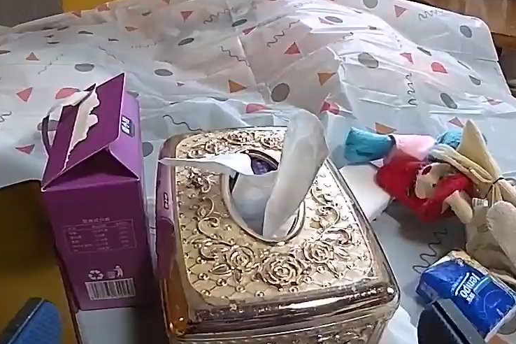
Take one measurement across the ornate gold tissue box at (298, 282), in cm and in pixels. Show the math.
Physical size ≈ 11.8 cm
Edges: (161, 287), (394, 279)
Apparent size = √((394 - 161)² + (287 - 279)²) = 233 px
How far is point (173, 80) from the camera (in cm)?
66.6
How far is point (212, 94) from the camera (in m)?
0.633
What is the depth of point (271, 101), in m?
0.592
